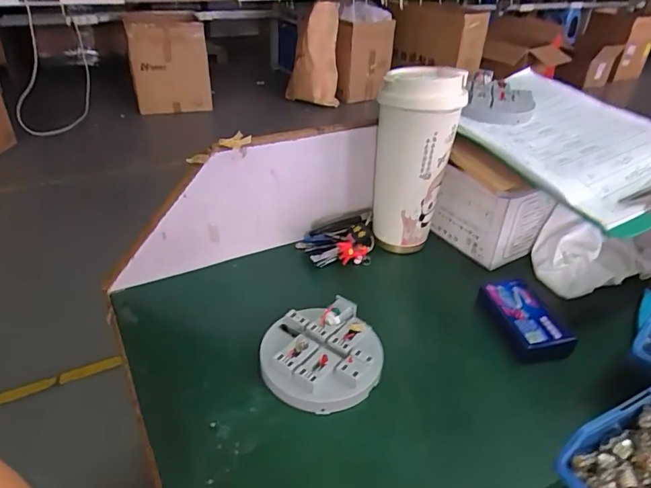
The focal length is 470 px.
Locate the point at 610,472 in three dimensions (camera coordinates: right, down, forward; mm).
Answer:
(175, 141, 290)

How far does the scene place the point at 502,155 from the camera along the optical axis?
1.622 ft

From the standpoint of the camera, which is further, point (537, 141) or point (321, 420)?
point (537, 141)

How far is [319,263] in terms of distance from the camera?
52.5 cm

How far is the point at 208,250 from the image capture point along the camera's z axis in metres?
0.511

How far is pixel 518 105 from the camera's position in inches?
21.84

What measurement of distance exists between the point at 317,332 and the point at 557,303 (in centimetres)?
27.3

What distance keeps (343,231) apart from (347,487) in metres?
0.286

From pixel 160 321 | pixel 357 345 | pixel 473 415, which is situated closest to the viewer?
pixel 473 415

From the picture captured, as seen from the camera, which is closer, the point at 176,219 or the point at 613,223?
the point at 613,223

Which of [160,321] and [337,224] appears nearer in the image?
[160,321]

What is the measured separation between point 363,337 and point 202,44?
7.768ft

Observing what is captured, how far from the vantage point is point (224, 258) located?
20.64 inches

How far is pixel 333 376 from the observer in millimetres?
380

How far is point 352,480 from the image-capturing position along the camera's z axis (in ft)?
1.076

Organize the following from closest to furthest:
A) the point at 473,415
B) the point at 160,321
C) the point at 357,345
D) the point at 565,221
the point at 473,415 < the point at 357,345 < the point at 160,321 < the point at 565,221

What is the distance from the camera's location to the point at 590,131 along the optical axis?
532 mm

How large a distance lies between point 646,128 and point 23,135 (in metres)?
2.746

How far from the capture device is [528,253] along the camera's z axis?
56.3 centimetres

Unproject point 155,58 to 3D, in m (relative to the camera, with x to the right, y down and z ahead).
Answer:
(-0.926, -1.011, 2.569)

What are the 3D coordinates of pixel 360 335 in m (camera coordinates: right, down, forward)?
(0.031, 0.081, 0.414)

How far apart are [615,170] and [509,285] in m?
0.151

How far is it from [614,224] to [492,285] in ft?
0.403
